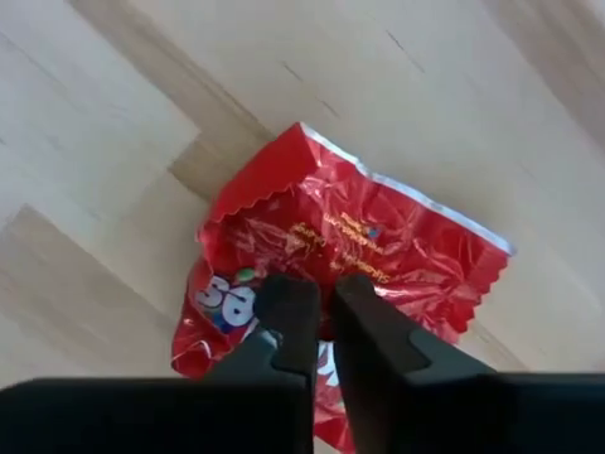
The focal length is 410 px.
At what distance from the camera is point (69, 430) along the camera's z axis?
0.114ft

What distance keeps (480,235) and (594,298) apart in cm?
4.1

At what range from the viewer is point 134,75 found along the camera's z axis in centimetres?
8.9

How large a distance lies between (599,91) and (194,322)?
4.36 inches

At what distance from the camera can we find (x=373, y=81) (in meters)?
0.094

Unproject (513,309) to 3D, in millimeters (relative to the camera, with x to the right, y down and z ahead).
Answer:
(56, 22, 110)

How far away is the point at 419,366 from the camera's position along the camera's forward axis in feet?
0.202

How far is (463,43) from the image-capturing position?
9.3 centimetres

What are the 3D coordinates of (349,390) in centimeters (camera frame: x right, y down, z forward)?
(1.0, 3.5, 8.8)

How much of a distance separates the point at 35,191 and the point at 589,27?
0.438ft

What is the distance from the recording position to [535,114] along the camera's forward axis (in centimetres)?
9.8

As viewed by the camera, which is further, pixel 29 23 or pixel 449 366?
pixel 29 23

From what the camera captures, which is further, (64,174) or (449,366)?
(64,174)

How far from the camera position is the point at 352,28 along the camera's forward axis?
91 millimetres

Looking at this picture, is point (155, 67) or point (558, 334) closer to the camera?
point (155, 67)

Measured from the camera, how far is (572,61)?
96 mm

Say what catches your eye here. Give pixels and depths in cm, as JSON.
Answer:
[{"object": "red candy", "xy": [332, 246], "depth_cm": 9.6}]

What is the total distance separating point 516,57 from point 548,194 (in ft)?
0.113
